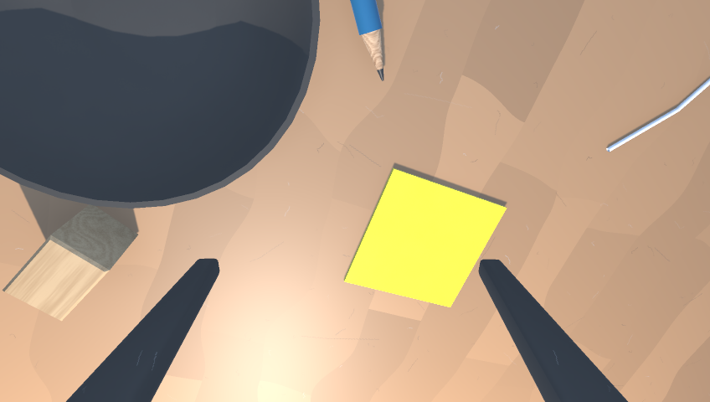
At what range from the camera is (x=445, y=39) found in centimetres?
21.4

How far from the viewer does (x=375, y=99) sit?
0.726 ft

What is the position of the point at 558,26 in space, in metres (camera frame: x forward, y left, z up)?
(0.220, -0.121, 0.104)

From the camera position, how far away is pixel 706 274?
323 millimetres

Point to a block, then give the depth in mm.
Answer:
(71, 262), 188 mm

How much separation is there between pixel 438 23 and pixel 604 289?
261 mm

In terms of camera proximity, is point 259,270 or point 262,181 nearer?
point 262,181

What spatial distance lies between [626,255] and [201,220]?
1.073ft

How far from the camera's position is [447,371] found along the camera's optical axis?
1.058ft

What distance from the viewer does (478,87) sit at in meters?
0.23

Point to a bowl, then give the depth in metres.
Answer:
[148,94], 0.197 metres

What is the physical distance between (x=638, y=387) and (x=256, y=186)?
0.42 m

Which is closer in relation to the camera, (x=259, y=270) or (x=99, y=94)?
(x=99, y=94)

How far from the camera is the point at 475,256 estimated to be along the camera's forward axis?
275 millimetres

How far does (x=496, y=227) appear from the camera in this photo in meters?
0.27

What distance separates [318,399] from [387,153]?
0.22 m

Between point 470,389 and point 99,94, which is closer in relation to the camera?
point 99,94

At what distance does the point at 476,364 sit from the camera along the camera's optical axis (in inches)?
12.79

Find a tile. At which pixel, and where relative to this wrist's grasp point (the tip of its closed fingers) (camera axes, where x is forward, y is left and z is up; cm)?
[423,239], offset (14.5, -5.0, -0.7)

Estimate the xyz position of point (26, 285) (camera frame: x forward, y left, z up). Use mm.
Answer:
(189, 169, -43)
